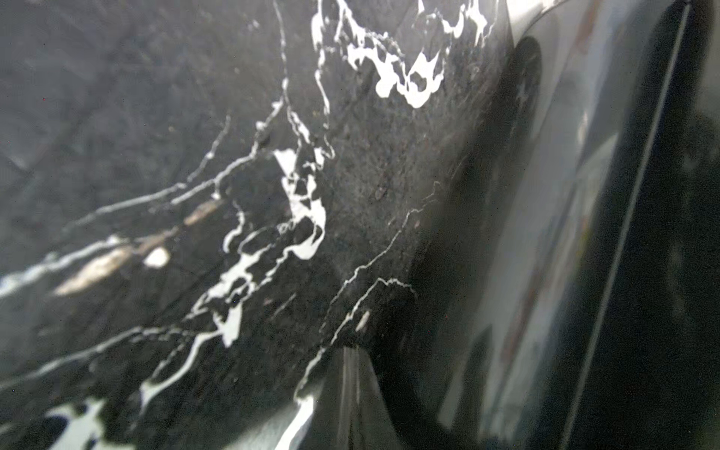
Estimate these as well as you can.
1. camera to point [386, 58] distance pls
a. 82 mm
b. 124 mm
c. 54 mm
a. 82 mm
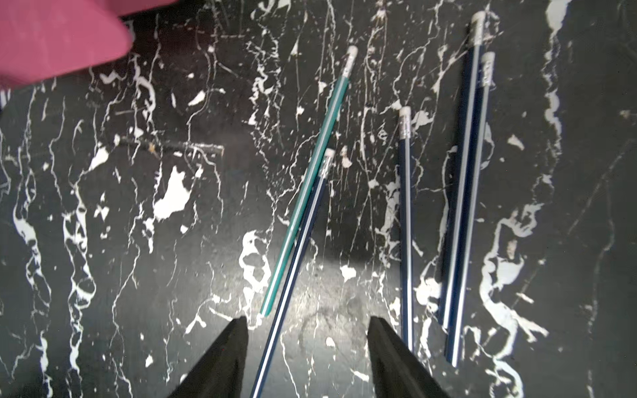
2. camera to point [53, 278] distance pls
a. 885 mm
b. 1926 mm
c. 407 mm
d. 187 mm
d. 187 mm
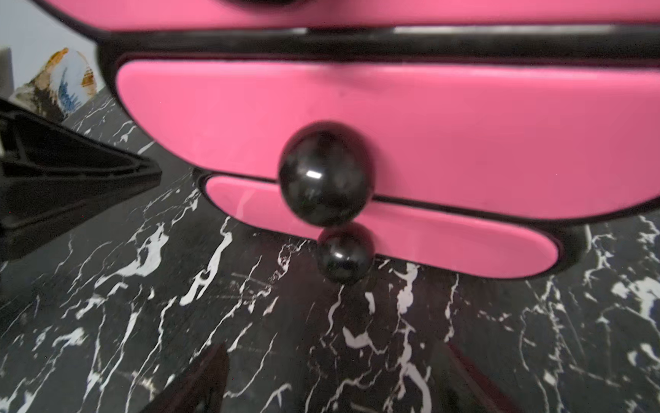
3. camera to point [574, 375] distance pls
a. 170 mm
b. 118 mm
b. 118 mm
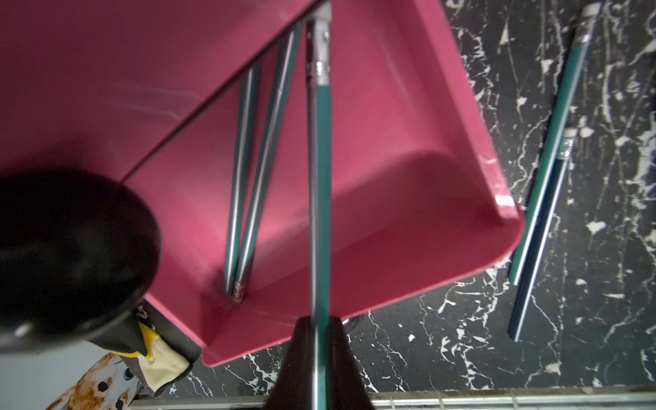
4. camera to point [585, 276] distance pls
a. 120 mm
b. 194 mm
b. 194 mm
